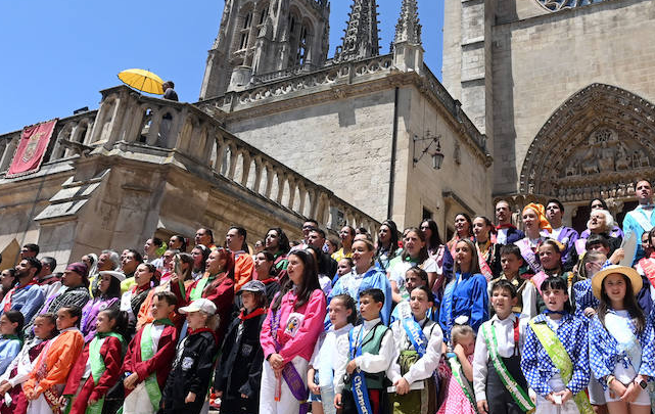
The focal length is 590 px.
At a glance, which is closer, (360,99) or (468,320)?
(468,320)

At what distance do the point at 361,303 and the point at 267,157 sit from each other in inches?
270

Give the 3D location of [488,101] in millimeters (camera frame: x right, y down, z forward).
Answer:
(5604, -3641, 19342)

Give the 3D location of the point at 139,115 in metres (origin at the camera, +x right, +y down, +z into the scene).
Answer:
(-2.69, -1.42, 9.49)

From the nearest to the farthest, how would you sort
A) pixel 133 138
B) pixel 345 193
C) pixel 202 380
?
1. pixel 202 380
2. pixel 133 138
3. pixel 345 193

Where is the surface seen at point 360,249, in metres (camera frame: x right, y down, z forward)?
(0.31, 0.35, 5.00)

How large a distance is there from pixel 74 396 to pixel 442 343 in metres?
3.28

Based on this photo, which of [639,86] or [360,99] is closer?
[360,99]

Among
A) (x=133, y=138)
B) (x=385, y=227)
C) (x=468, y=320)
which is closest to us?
(x=468, y=320)

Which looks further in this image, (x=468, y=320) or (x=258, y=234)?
(x=258, y=234)

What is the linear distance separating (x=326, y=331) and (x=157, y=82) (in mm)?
10234

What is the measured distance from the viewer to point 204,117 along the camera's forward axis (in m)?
9.73

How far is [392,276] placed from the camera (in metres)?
5.37

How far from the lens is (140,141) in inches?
369

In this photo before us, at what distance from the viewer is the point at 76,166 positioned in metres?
9.19

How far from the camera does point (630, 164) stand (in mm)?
17174

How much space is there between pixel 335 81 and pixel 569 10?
33.9 feet

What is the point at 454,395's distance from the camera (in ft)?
12.1

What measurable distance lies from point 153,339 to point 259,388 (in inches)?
43.2

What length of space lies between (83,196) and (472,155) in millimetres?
10985

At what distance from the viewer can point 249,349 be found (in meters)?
4.79

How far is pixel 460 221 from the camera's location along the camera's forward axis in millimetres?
5506

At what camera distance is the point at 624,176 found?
1719cm
